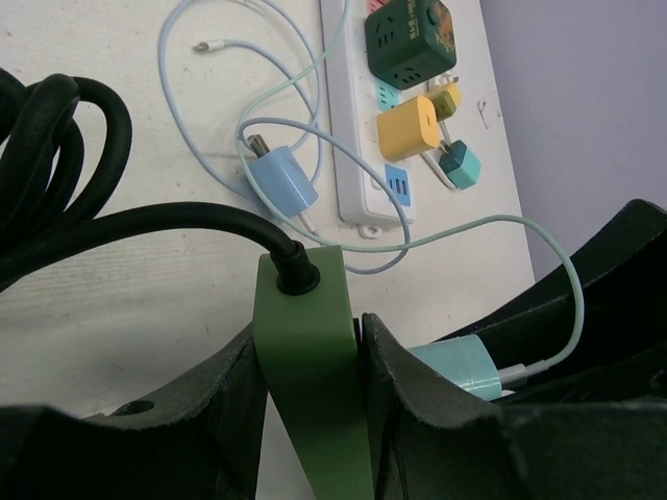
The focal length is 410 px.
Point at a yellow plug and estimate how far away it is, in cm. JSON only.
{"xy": [409, 130], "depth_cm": 32.2}
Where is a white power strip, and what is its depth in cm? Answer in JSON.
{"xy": [357, 98], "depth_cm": 33.0}
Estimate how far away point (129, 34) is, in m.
0.226
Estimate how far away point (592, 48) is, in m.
0.643
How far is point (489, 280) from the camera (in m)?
0.540
